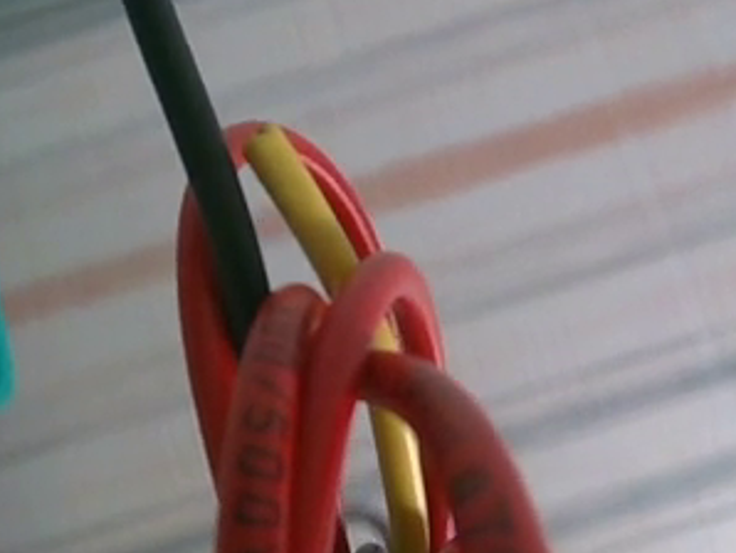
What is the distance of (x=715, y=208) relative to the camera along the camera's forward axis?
0.796 metres

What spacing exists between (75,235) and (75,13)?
19.6 centimetres

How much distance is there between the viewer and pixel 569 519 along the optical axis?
2.486ft

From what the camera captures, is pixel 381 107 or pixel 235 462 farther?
pixel 381 107

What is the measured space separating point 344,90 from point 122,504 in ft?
1.274

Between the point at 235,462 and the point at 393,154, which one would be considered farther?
the point at 393,154

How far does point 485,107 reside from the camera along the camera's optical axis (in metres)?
0.817

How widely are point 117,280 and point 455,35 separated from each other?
35.4cm

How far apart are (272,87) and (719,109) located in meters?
0.379

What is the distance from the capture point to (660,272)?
78.8 centimetres

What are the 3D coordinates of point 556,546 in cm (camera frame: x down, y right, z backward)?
(21.2, 14.8, -75.4)

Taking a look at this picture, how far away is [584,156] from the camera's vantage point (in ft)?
2.646

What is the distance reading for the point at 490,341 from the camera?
78.3 centimetres

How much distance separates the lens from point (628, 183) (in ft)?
2.628

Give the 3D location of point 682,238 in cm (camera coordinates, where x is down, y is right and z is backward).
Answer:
(-3.1, 25.9, -79.2)

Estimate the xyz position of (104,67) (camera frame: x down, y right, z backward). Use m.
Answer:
(-0.181, -0.228, -0.832)

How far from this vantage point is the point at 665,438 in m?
0.766

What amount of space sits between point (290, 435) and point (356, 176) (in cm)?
75.0

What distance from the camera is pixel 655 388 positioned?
0.773 m

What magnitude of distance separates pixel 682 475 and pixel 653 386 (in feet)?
0.240
